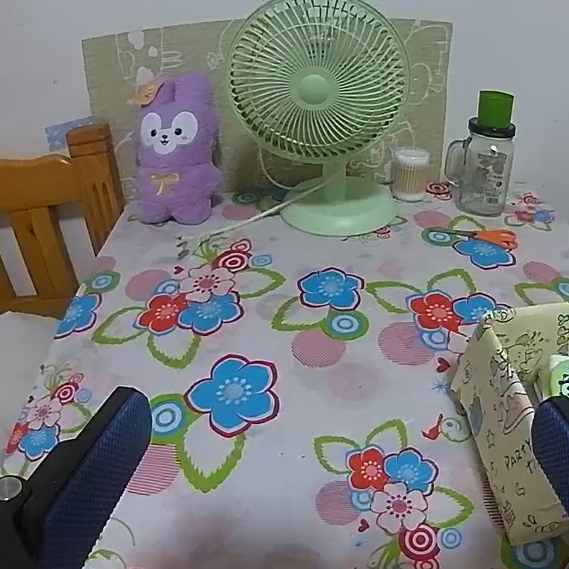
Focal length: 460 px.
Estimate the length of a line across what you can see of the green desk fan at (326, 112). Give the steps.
Actual size ≈ 20.3 cm
Edge pixels: (232, 106), (398, 117)
Size in the image = sqrt((398 - 232)^2 + (117 - 106)^2) = 166 px
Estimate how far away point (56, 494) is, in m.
0.065
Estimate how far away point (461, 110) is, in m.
0.755
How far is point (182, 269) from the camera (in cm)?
56.5
